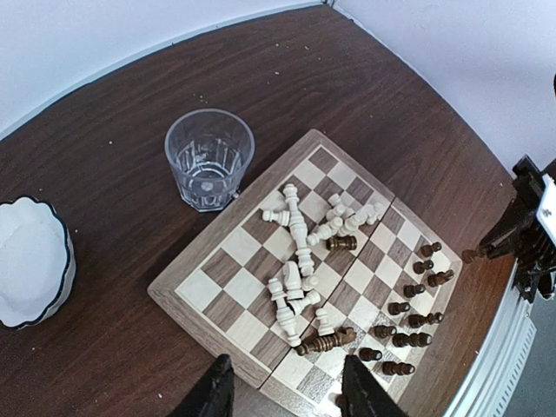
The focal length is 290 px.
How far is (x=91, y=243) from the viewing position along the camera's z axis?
0.901 ft

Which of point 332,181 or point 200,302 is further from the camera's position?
point 332,181

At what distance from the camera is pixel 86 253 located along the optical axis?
0.883 feet

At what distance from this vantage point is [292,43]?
49.2 centimetres

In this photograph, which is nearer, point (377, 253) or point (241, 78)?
point (377, 253)

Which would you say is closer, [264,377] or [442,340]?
[264,377]

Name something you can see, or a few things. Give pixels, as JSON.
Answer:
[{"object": "clear drinking glass", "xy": [208, 159]}, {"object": "white scalloped bowl", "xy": [30, 261]}]

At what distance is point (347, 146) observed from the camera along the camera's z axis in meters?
0.417

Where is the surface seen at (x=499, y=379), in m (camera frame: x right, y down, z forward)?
(0.339, 0.258, 0.331)

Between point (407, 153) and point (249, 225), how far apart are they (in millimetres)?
302

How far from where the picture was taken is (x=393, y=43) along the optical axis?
2.012 ft

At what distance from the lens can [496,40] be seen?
16.96 inches

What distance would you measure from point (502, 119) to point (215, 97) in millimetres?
617

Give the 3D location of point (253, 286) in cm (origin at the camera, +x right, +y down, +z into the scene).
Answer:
(-3.2, 6.8, 28.2)

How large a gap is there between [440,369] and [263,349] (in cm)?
24.8

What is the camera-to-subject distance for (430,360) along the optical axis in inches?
12.64

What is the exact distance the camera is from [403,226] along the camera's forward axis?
35.7 cm

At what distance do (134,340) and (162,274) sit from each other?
78 mm
